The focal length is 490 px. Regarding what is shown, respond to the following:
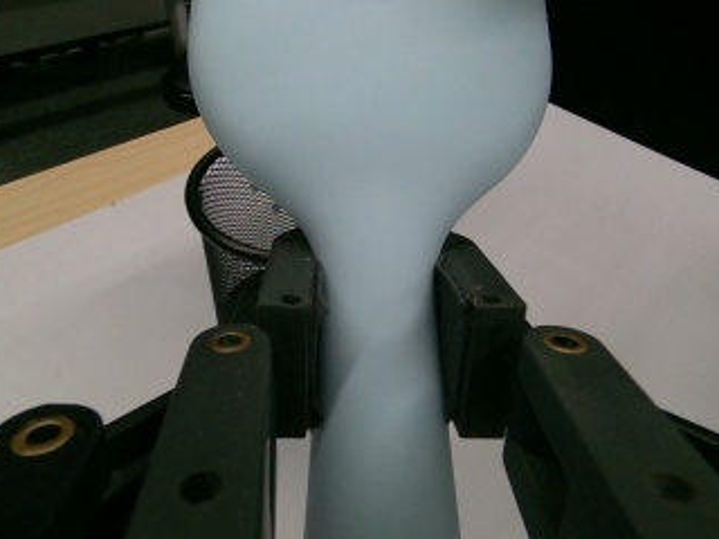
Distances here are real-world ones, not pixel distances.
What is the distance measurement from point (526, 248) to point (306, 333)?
0.289 m

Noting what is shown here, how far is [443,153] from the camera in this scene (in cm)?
8.3

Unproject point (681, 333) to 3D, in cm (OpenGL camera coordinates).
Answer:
(19.3, -3.8, -29.9)

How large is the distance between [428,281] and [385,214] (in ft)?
0.055

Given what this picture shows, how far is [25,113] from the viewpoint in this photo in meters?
1.539

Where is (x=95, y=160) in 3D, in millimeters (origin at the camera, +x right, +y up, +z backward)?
(-221, 91, -396)

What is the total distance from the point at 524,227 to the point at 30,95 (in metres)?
1.861

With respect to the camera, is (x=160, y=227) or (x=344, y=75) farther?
(x=160, y=227)

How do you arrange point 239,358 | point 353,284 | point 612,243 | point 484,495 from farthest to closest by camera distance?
point 612,243 → point 484,495 → point 353,284 → point 239,358

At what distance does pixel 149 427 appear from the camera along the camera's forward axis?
68 mm

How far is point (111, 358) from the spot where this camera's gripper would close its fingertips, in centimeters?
19.8

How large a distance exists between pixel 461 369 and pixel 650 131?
626 millimetres

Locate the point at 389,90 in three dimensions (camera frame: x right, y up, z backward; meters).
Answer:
(0.005, 0.028, -0.077)

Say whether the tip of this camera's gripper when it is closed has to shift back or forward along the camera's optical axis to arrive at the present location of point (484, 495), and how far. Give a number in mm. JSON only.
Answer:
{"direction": "forward", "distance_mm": 110}

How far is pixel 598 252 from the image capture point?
343 mm

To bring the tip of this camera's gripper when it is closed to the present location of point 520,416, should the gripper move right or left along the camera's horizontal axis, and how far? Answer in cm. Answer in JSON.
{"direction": "right", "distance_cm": 2.0}

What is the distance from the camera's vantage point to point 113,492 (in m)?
0.061

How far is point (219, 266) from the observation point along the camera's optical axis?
19.5 centimetres

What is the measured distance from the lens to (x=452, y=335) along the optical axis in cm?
8.7

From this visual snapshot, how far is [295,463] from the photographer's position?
0.729ft

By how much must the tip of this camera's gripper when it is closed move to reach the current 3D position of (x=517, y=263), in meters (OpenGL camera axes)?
(0.099, 0.006, -0.215)

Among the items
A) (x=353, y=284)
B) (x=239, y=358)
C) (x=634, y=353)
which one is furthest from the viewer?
(x=634, y=353)

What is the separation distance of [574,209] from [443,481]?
33.8cm

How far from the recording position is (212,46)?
0.078 m

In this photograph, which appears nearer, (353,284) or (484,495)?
(353,284)

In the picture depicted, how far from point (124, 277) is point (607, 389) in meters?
0.283
